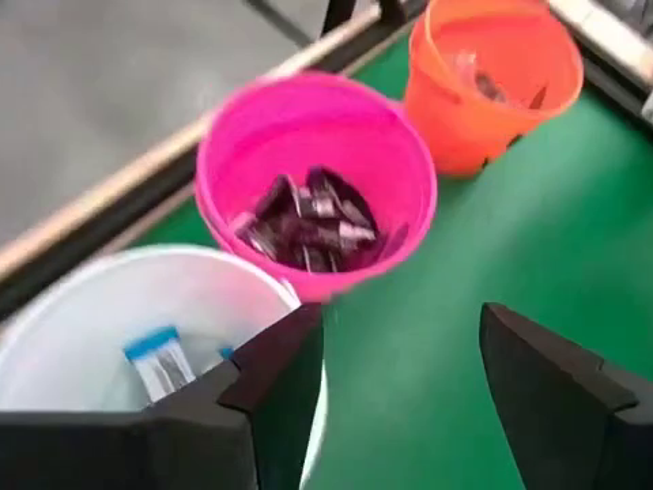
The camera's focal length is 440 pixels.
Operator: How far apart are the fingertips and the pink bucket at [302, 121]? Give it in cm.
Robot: 24.9 cm
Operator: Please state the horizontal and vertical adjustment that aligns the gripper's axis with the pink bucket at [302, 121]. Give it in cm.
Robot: left 5.8 cm / up 3.2 cm
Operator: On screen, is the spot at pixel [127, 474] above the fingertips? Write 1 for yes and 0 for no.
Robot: 0
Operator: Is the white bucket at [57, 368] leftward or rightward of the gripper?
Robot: left
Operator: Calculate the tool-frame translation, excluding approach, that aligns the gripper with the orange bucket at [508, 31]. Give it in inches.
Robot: right 4.9 in / up 4.2 in
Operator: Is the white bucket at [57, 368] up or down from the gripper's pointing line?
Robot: down
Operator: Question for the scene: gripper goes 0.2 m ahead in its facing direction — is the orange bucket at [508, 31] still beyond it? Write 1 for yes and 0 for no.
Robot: 1
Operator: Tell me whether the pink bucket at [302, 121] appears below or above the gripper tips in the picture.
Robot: above
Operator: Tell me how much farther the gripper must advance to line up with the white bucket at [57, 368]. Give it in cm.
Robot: 8.6 cm
